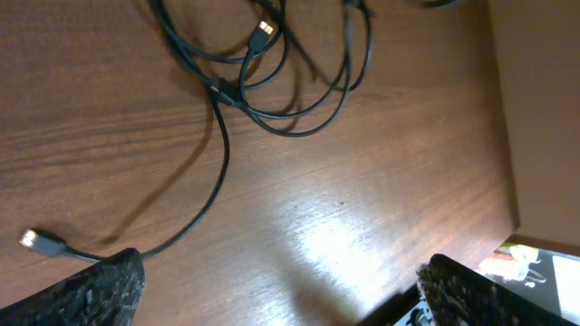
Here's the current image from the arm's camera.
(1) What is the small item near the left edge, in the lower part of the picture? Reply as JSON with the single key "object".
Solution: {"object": "cable plug"}
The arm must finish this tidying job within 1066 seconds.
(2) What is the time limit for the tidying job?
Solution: The time limit is 1066 seconds.
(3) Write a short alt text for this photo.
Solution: Dark cables tangled on a shiny brown wooden surface, seen from above between two gripper fingers.
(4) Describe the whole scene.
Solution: Dark cables lie looped and tangled on a brown wooden surface, with one strand running down toward the lower left. Light reflects off the wood near the bottom, and a plain brown object stands at the upper right. Dark, textured gripper fingers poke in at the bottom corners.
(5) How far is the small pale-tipped plug at <37, 240> from where the picture was taken? Reply in plain English.
Solution: That's 234 mm.
(6) Can you tell how far point <162, 206> is from the camera? Reply in plain English.
Solution: Close to 286 mm.
